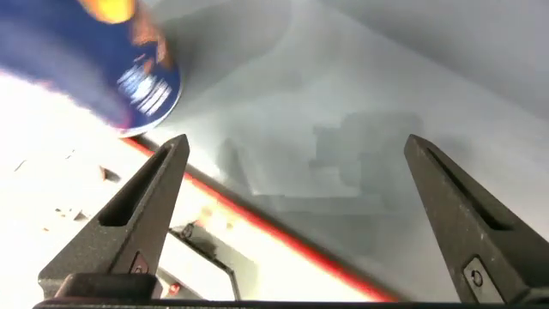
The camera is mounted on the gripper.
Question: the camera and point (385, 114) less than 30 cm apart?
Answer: yes

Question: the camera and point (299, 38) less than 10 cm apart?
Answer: no

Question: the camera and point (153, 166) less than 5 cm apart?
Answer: no

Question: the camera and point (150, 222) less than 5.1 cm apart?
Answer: no

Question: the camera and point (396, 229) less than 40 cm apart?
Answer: yes

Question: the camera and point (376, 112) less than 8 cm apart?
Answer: no

